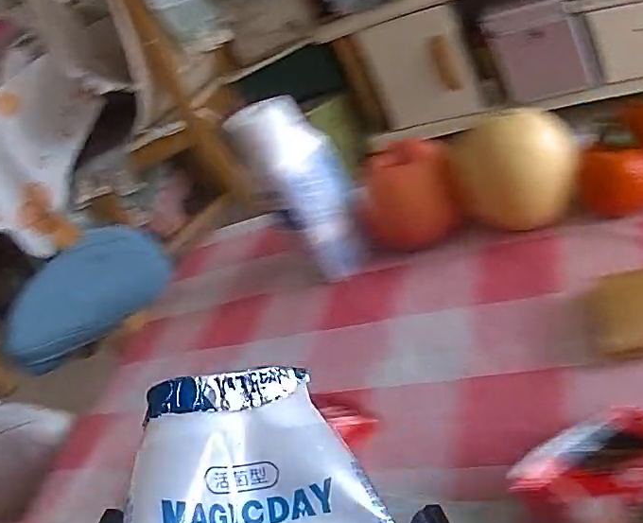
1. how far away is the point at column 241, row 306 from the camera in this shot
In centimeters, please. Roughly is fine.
Somewhere near 46 cm.
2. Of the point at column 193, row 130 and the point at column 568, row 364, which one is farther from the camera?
The point at column 193, row 130 sits farther back.
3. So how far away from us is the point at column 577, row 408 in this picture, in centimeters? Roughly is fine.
25 cm.
